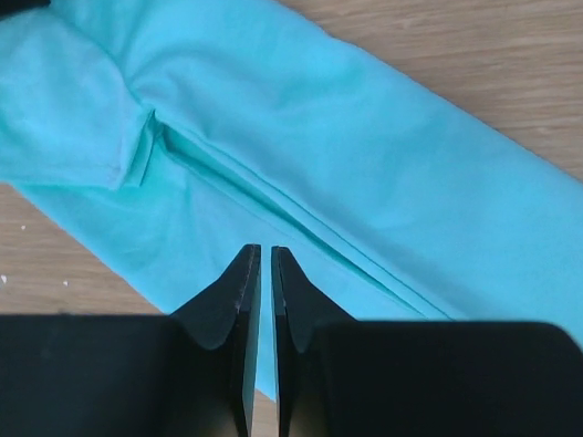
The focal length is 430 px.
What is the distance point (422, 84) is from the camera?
0.258 meters

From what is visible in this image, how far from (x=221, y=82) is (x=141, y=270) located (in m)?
0.146

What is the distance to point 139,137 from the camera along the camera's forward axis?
11.46 inches

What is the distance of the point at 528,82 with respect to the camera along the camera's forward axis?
9.58 inches

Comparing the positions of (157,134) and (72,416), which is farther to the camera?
(157,134)

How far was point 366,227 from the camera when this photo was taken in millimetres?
270

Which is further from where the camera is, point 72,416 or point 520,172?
point 520,172

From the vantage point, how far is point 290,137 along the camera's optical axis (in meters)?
0.274

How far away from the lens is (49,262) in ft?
1.123

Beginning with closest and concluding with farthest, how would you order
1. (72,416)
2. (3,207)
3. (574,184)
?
(72,416) < (574,184) < (3,207)

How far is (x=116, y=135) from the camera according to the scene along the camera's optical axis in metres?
0.297

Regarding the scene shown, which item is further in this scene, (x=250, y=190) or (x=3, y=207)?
(x=3, y=207)

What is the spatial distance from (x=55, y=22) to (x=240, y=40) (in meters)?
0.146

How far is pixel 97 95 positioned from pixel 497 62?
259 millimetres

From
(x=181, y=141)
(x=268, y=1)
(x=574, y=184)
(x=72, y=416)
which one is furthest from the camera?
(x=181, y=141)

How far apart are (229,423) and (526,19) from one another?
26.1cm

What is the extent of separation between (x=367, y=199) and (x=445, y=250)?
5.4 centimetres

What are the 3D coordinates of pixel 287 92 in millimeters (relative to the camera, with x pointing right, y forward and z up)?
(-3, 271, 80)

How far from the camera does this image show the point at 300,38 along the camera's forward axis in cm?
26.3

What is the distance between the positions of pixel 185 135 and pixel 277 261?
180mm

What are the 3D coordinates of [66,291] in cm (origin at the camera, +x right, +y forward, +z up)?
(-18.1, 34.1, -5.9)

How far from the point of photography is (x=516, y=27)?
242 mm

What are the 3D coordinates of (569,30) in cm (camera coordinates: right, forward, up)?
(15.0, 23.6, 10.2)
